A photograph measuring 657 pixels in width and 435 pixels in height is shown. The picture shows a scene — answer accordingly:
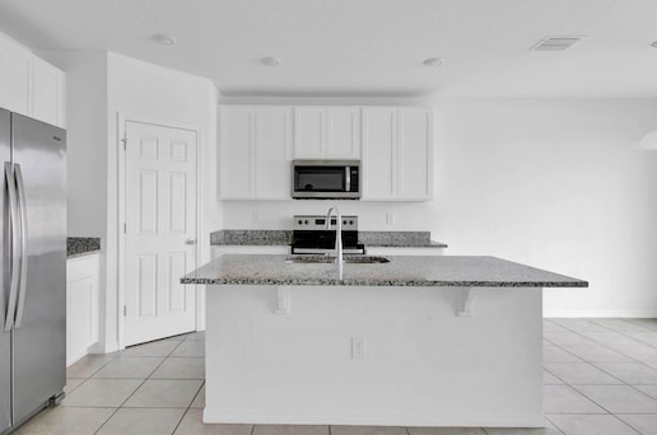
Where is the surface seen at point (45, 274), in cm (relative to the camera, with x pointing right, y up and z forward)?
(-160, -32, 243)

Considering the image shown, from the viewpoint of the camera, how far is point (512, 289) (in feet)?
8.34

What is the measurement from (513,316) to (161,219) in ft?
9.53

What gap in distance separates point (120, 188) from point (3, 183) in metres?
1.54

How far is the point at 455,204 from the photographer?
17.0ft

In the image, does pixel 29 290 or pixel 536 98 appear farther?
pixel 536 98

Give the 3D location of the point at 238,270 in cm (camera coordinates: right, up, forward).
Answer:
(-49, -29, 242)

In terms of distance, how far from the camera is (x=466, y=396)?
255cm

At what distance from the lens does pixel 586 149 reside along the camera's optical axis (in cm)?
521

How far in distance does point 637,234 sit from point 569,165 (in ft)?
3.52

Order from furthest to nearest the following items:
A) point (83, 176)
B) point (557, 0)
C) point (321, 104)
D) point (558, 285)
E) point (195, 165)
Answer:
point (321, 104) > point (195, 165) > point (83, 176) > point (557, 0) > point (558, 285)

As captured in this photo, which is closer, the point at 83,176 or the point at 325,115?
the point at 83,176

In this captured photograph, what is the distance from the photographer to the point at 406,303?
2538mm

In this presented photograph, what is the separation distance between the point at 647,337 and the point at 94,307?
5008mm

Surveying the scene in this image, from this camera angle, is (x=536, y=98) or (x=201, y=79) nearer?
(x=201, y=79)

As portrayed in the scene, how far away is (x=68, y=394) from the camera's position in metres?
2.80

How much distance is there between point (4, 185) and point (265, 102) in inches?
127

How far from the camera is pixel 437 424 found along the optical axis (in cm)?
253

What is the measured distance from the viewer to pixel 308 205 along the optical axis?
5.03m

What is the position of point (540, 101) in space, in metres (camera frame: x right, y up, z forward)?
(2.38, 1.32, 5.17)

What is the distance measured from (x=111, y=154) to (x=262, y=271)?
2031 millimetres

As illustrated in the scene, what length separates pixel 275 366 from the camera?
2.51 metres

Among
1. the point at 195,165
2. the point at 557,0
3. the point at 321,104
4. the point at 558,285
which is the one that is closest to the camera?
the point at 558,285
